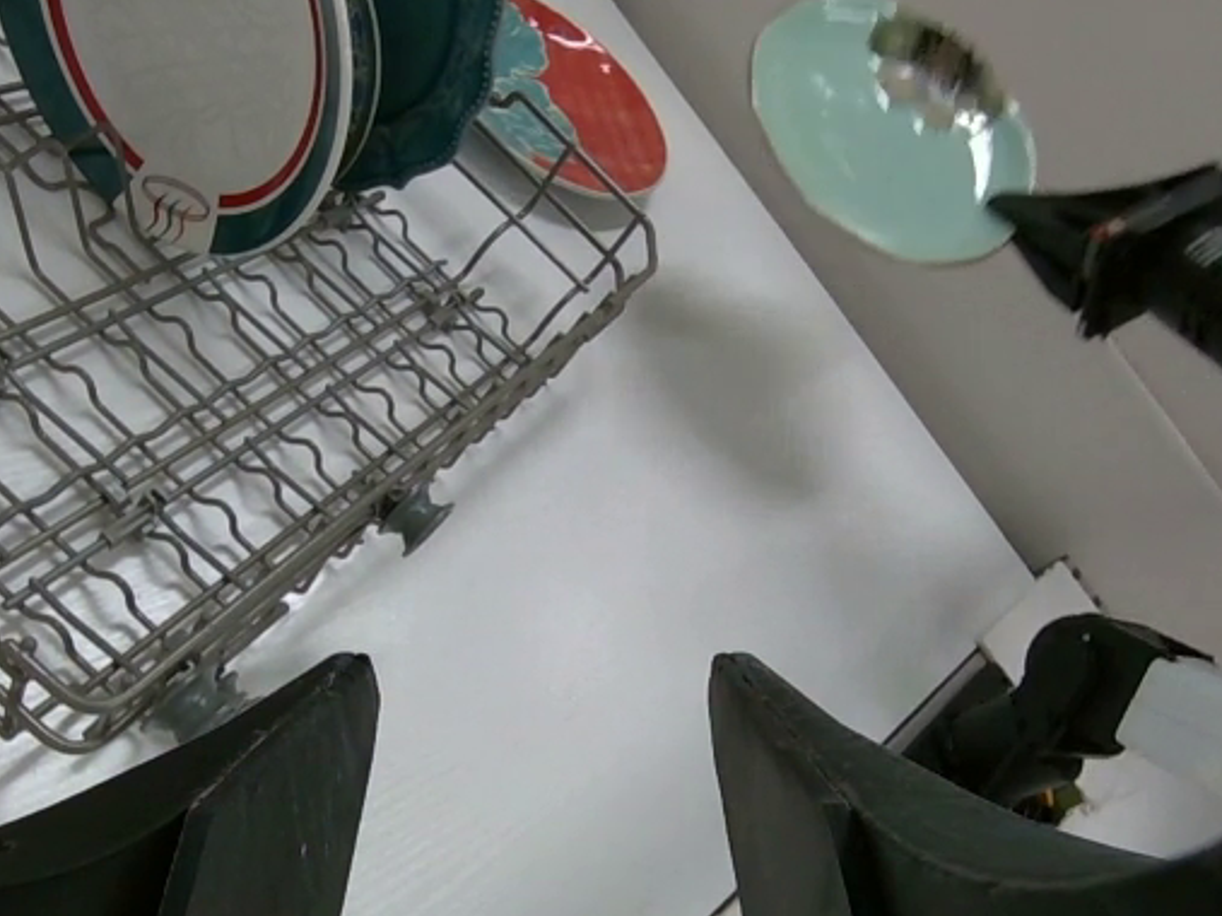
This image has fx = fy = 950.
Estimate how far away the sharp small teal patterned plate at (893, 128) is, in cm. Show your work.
True size ≈ 17.2 cm
Edge pixels: (756, 41), (995, 192)
Size in pixels = sqrt((995 - 756)^2 + (192 - 41)^2) = 283 px
Distance from the camera = focal length * true size / size in pixels = 950 * 17.2 / 283 = 57.7 cm
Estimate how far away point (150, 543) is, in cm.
39.0
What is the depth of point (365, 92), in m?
0.45
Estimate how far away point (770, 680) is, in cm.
12.6
